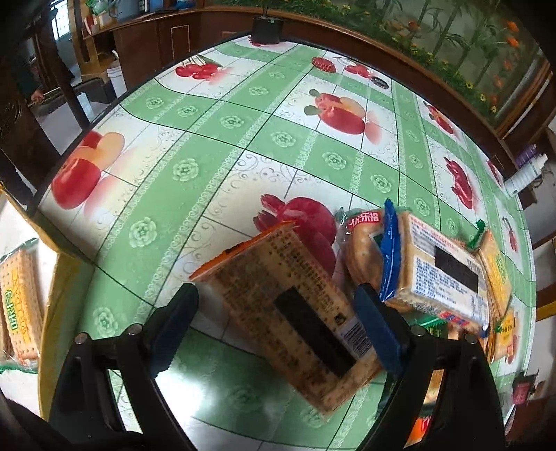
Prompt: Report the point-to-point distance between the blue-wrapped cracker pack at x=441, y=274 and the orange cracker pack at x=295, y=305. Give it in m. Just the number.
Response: 0.083

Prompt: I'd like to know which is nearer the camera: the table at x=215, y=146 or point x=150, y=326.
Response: point x=150, y=326

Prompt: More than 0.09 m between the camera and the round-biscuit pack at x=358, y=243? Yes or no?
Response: yes

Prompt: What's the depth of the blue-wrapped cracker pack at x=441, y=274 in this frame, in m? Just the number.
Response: 0.089

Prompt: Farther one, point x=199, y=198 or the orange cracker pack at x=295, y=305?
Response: point x=199, y=198

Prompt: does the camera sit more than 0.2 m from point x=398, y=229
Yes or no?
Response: no

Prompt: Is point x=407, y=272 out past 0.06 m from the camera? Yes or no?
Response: yes

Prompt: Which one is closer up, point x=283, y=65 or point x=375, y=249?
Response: point x=375, y=249

